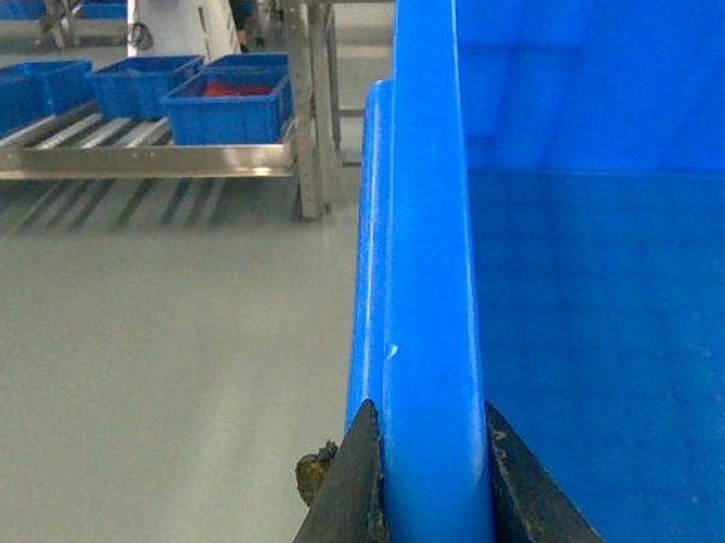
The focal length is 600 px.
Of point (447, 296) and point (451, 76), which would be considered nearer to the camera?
point (447, 296)

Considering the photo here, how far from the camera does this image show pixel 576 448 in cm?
24.3

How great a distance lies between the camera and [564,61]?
264 mm

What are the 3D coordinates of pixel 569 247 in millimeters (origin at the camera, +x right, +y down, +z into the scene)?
(101, -12, 294)

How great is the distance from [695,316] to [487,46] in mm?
157

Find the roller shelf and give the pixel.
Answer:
[109, 158]

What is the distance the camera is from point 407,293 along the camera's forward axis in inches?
4.00

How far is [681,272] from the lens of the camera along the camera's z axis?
0.946ft

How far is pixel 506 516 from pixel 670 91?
265mm

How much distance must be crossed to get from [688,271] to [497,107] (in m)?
0.122

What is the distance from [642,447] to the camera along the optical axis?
0.798ft

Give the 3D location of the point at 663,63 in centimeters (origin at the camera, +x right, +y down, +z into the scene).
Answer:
(13.2, -9.2, 26.4)

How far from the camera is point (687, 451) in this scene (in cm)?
24.2

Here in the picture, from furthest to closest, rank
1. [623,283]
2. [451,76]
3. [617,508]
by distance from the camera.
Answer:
[623,283]
[617,508]
[451,76]

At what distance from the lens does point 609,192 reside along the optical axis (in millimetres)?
313

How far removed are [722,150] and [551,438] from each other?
184 millimetres

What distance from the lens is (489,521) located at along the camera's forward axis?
0.078m

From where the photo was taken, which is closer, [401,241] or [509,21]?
[401,241]
